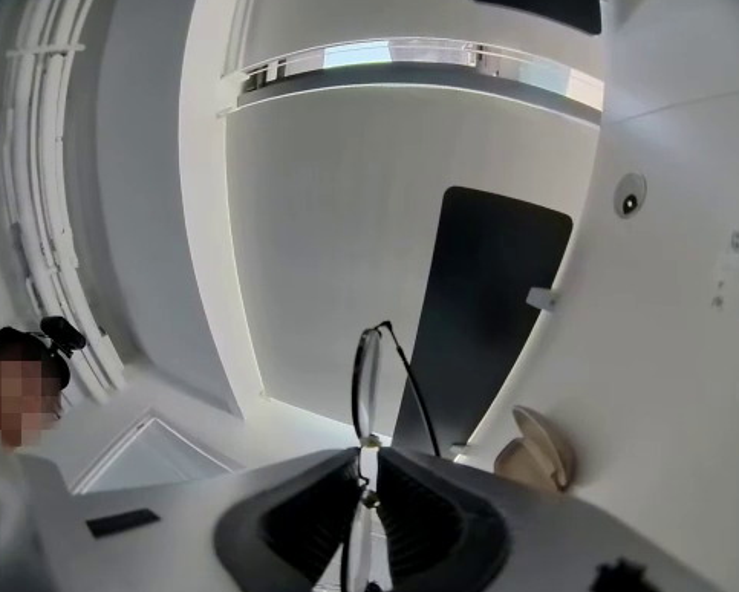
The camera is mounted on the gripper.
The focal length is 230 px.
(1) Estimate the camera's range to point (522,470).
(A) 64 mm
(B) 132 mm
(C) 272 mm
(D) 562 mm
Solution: (C)
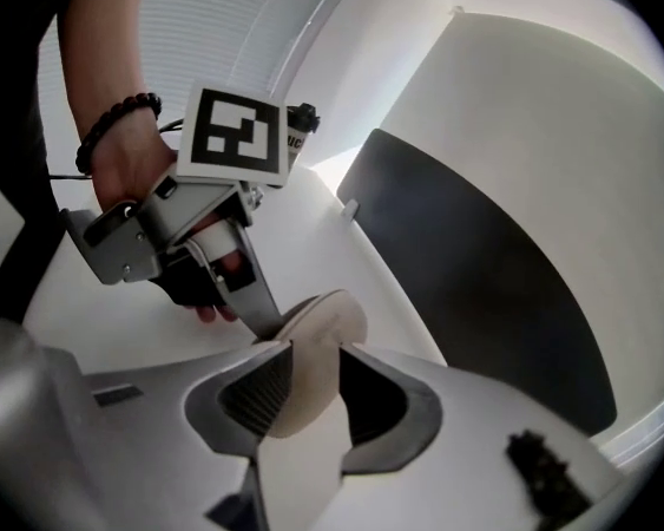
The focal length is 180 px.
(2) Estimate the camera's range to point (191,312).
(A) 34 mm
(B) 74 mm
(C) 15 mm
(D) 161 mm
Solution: (D)
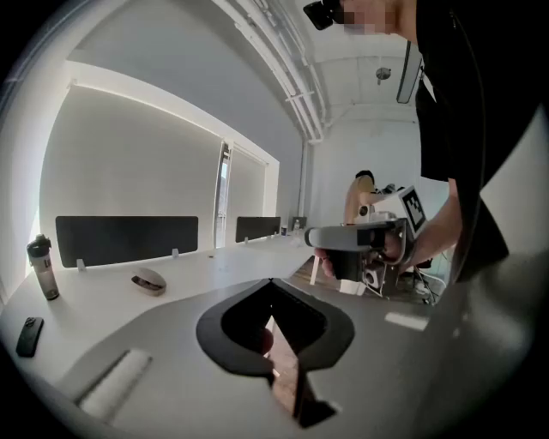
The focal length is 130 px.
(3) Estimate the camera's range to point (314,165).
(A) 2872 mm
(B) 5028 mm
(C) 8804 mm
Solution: (A)
